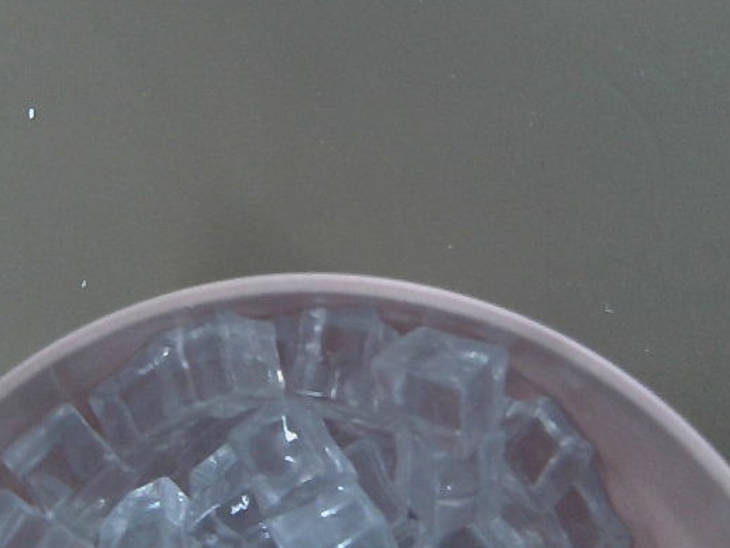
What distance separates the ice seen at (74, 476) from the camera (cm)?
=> 15.3cm
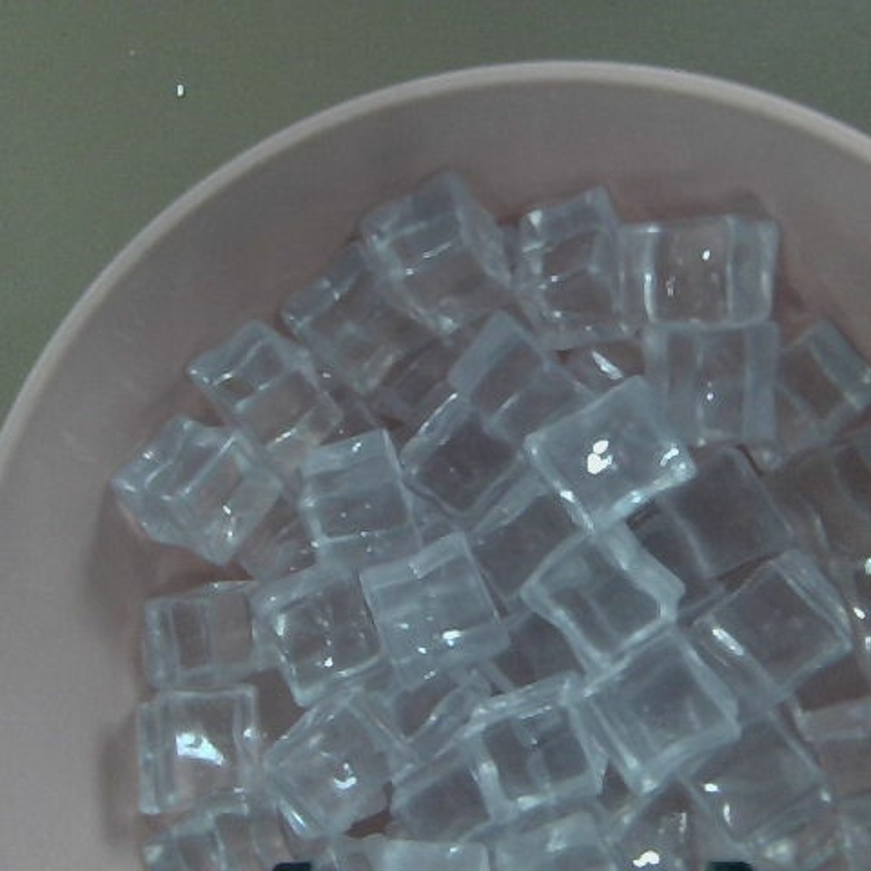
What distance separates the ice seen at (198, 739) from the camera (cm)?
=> 17.3cm
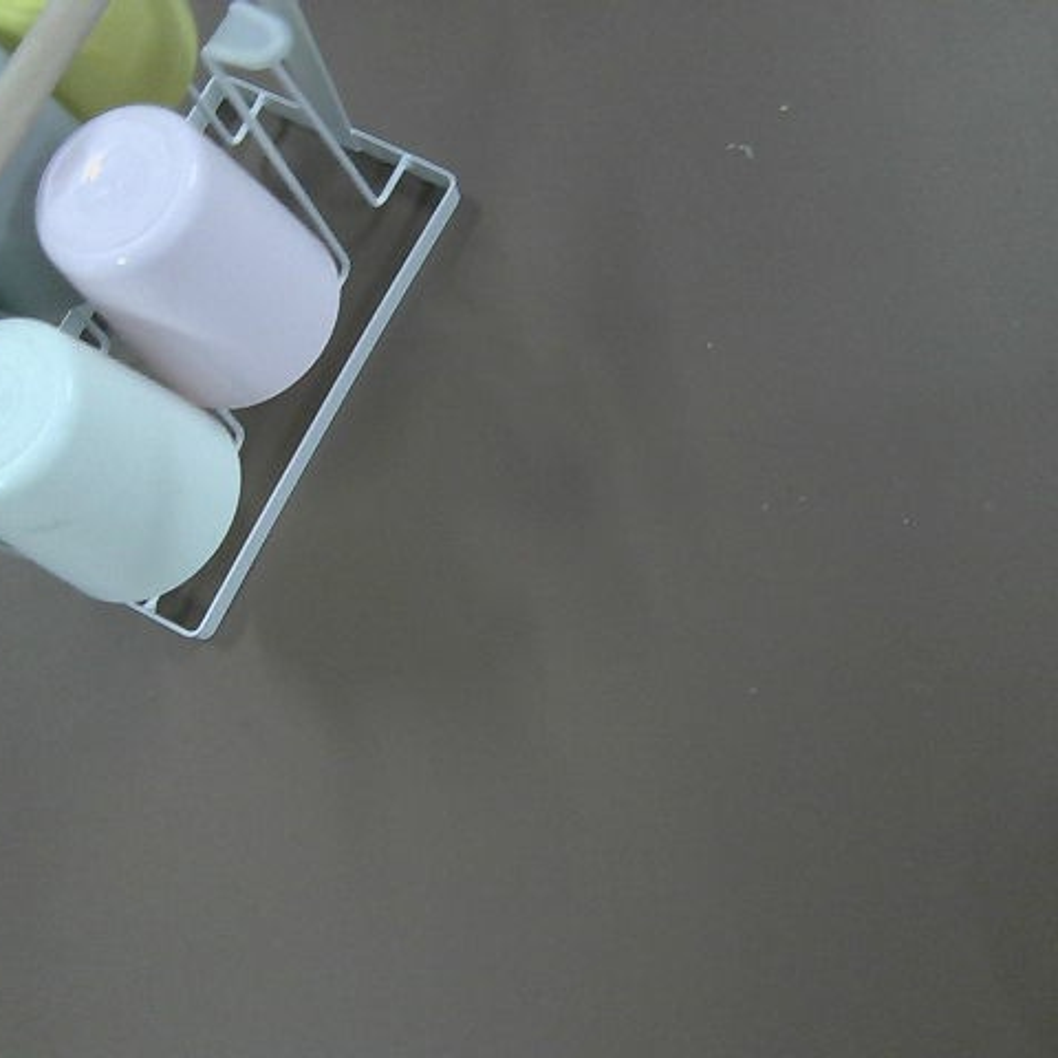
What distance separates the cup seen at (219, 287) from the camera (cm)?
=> 31.5cm
